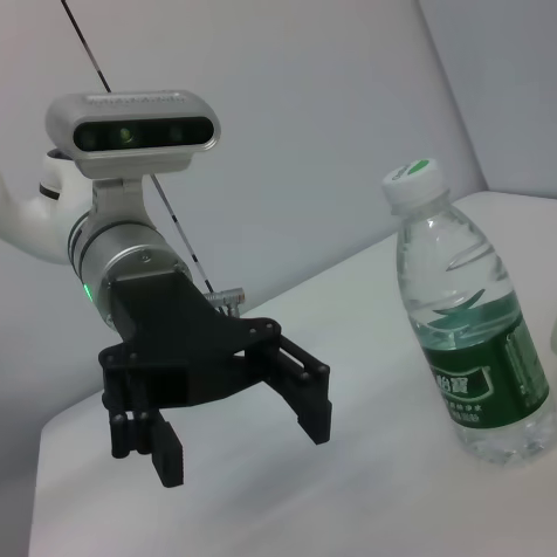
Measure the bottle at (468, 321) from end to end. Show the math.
Physical size: about 17.8 cm
Endpoints: (406, 166), (523, 459)
Apparent size = sqrt((523 - 406)^2 + (459 - 166)^2) = 315 px
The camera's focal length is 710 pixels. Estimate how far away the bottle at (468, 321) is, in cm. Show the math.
Distance = focal length * physical size / apparent size = 710 * 17.8 / 315 = 40.1 cm
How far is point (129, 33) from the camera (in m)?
0.74
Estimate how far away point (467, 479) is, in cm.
41.3
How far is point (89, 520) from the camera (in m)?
0.56
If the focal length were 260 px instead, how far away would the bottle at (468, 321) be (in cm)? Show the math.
Distance = focal length * physical size / apparent size = 260 * 17.8 / 315 = 14.7 cm
